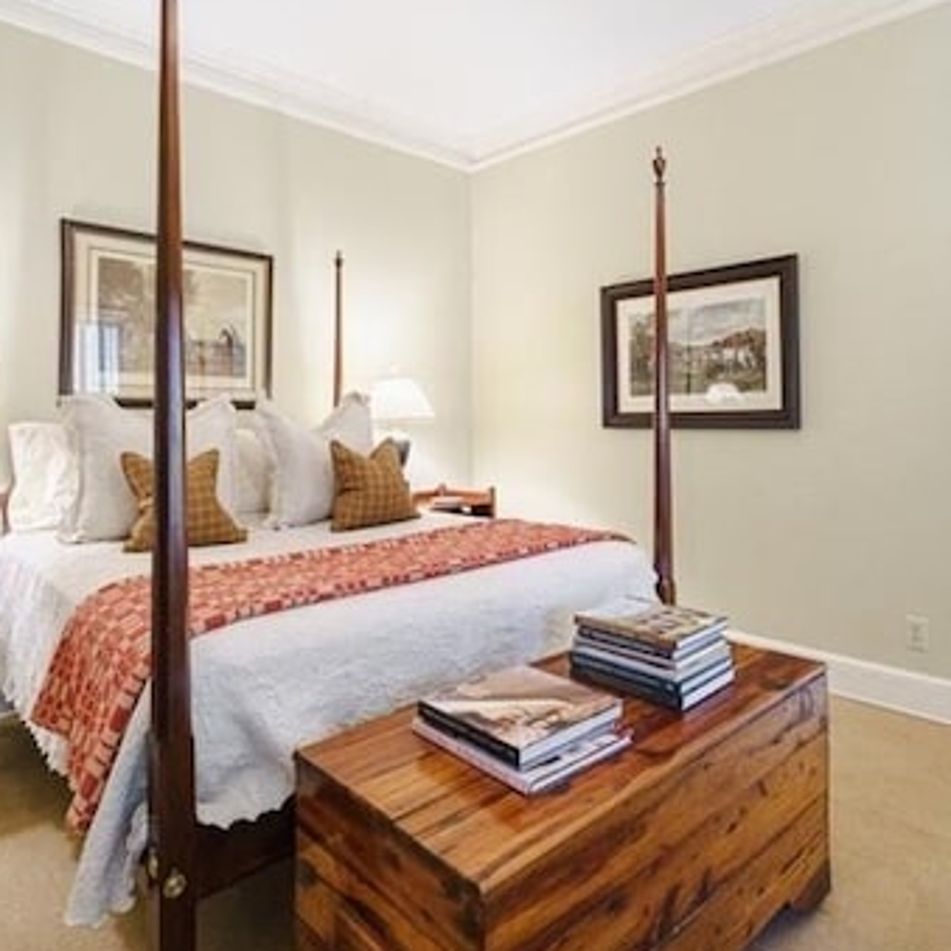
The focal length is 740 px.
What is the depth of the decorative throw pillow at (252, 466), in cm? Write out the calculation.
Edge pixels: (252, 425), (252, 520)
Actual span ≈ 39.3 cm
Span in pixels = 520 − 425 = 95 px
Depth = focal length × actual span / span in pixels = 740 × 39.3 / 95 = 306.1 cm
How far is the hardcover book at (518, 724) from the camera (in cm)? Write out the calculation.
Edge pixels: (415, 704), (621, 715)
Actual span ≈ 38.8 cm
Span in pixels = √((621 − 415)² + (715 − 704)²) = 206 px
Depth = focal length × actual span / span in pixels = 740 × 38.8 / 206 = 139.4 cm
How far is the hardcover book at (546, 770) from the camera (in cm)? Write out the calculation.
Edge pixels: (413, 726), (632, 742)
Actual span ≈ 39.5 cm
Span in pixels = √((632 − 413)² + (742 − 726)²) = 220 px
Depth = focal length × actual span / span in pixels = 740 × 39.5 / 220 = 132.9 cm
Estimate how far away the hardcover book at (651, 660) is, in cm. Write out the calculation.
Edge pixels: (570, 660), (733, 658)
Actual span ≈ 37.0 cm
Span in pixels = √((733 − 570)² + (660 − 658)²) = 163 px
Depth = focal length × actual span / span in pixels = 740 × 37.0 / 163 = 168.0 cm
